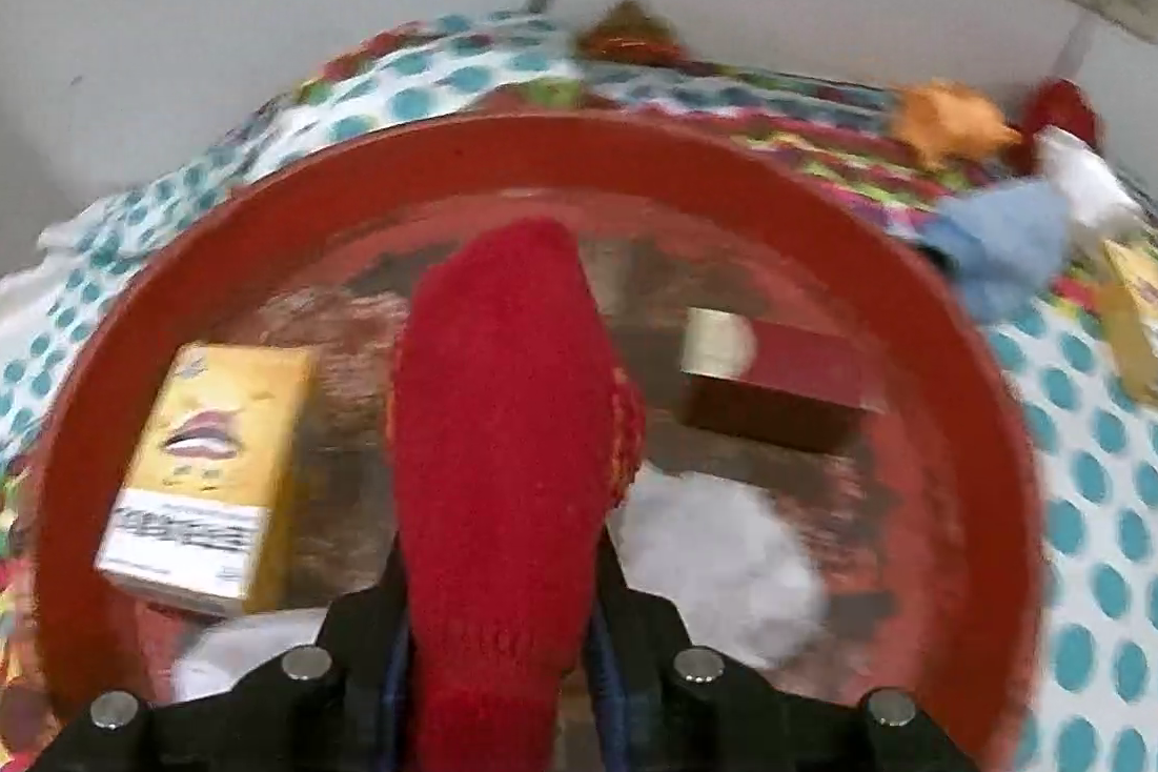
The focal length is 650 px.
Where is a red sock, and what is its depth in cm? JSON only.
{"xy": [513, 418], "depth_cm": 9.0}
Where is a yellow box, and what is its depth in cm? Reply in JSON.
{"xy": [198, 526], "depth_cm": 16.3}
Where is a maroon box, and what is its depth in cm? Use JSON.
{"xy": [759, 379], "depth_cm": 18.8}
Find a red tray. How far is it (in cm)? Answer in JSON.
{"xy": [917, 526], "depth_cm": 18.0}
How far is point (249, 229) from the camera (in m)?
0.250
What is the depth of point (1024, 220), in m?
0.215
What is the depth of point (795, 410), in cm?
18.9
